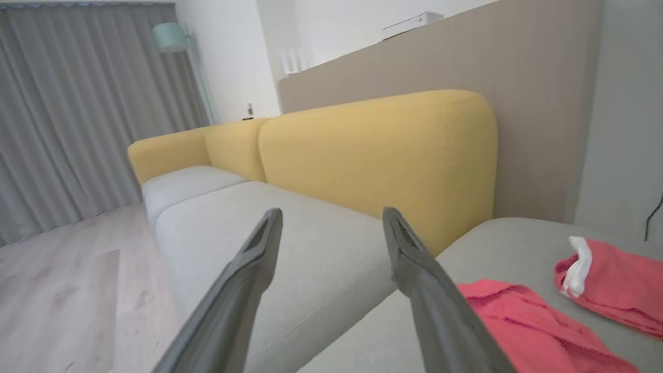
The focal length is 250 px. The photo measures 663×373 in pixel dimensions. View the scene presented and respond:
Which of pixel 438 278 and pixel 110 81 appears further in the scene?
pixel 110 81

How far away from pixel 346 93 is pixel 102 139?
9.102 ft

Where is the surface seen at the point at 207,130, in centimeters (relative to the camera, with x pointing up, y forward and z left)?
(63.0, 233.4, 115.6)

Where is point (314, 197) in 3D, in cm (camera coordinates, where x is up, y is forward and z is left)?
(0.3, 110.8, 7.6)

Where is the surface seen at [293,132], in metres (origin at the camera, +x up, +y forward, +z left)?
(0.284, 1.102, 0.166)

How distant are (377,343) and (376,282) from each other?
214 mm

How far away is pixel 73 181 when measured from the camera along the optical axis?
95.25 inches

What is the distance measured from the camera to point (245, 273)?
0.245 feet

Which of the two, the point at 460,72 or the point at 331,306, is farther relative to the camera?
the point at 460,72

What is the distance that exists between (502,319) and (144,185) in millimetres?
2408

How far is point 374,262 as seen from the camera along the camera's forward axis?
57.7cm

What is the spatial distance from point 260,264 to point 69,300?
178.1 cm

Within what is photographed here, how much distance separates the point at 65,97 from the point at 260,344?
10.782ft

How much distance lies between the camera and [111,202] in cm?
264.7

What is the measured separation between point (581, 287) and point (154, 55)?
3658 millimetres

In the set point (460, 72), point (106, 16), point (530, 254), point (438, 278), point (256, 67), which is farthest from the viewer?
point (106, 16)

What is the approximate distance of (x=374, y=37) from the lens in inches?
51.10

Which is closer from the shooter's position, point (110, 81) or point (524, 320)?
point (524, 320)

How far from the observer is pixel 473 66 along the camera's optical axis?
747 mm

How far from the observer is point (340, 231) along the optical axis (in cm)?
68.8

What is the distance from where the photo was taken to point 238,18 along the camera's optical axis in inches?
67.69

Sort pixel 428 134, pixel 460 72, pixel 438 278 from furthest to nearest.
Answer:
pixel 460 72, pixel 428 134, pixel 438 278

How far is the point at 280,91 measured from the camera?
5.376ft
